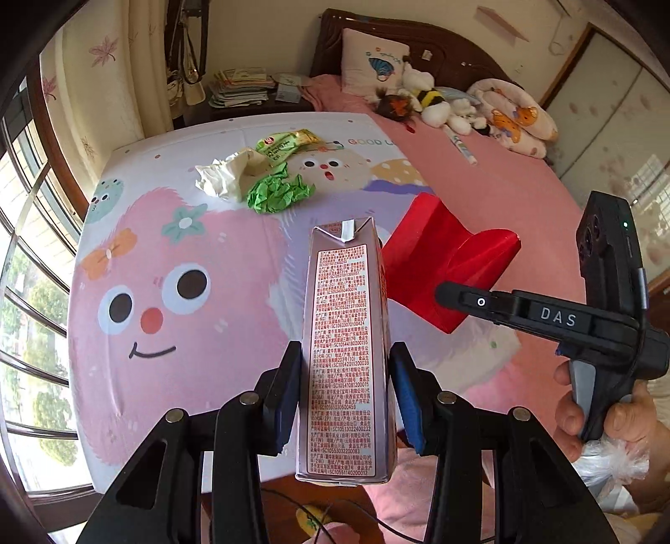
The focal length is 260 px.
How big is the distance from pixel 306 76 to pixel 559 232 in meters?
1.510

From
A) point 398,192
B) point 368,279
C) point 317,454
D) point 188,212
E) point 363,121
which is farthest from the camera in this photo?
point 363,121

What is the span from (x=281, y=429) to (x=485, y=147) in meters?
1.475

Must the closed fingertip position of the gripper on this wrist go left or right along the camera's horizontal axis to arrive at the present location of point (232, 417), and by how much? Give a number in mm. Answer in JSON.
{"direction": "left", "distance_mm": 34}

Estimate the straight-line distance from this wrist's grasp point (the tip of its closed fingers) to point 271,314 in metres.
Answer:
0.155

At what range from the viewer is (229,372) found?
22.4 centimetres

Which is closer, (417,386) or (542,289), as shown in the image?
(417,386)

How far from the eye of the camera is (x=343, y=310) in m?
0.115

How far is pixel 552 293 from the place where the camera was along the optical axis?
2.128 ft

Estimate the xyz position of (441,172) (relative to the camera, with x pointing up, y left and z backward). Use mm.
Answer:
(383, -311, -772)

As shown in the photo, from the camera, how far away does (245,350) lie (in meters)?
0.238

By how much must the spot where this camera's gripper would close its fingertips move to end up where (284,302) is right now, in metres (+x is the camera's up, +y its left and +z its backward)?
(0.018, 0.068, -0.143)

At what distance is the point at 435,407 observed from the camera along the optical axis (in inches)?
2.88

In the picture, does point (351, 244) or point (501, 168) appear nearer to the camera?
point (351, 244)

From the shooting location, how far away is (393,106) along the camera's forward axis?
2.725 feet

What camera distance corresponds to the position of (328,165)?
40.9cm

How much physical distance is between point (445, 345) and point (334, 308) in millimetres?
229

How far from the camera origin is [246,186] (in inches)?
13.42

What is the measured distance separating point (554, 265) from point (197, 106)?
1525mm

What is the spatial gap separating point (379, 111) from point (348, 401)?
1092 mm

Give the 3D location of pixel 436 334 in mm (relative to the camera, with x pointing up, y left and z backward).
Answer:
(-59, -108, -302)

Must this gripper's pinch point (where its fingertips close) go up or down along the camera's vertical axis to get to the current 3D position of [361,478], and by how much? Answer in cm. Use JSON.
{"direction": "down", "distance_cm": 3.4}

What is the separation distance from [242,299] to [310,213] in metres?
0.153

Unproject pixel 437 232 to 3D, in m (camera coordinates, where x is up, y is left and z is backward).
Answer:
(0.037, -0.061, -0.169)

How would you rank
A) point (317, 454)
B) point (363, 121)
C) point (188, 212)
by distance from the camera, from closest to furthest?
point (317, 454) → point (188, 212) → point (363, 121)

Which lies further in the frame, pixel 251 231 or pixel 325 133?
pixel 325 133

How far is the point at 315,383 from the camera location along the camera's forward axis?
9.9 centimetres
